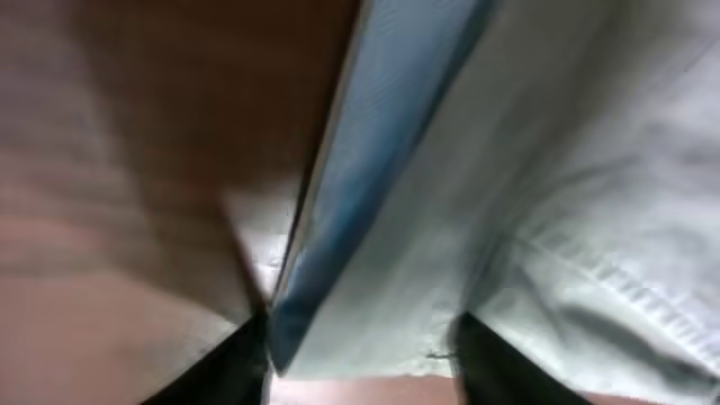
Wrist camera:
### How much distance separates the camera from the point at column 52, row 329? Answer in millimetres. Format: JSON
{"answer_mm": 83}

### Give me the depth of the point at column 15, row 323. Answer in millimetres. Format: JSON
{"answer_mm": 81}

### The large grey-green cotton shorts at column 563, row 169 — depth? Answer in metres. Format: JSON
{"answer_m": 0.079}

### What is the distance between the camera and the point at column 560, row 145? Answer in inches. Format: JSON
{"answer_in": 3.0}

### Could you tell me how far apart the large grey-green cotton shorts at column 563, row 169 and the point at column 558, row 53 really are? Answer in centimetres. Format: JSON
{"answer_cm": 2.6}

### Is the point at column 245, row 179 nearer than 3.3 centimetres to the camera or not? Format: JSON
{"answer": false}

